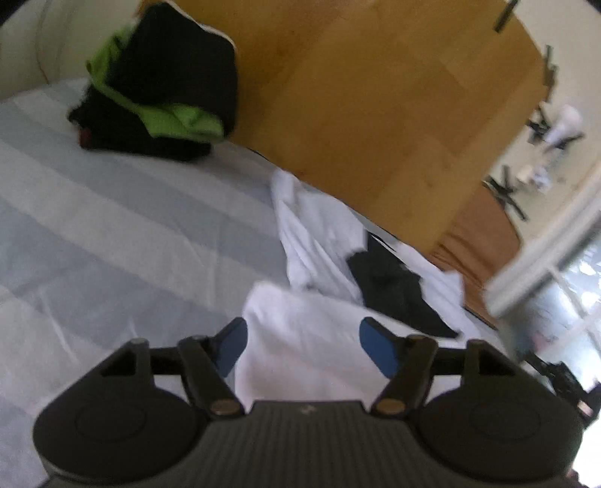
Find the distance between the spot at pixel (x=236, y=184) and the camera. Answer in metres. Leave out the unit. 0.330
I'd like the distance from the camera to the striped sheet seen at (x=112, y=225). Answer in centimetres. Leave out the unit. 17.6
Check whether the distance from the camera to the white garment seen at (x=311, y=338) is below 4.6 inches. Nope
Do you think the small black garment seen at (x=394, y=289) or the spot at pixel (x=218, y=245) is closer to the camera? spot at pixel (x=218, y=245)
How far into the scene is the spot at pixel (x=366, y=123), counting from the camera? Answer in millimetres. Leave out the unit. 446
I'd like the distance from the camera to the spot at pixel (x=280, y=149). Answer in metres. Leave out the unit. 0.469
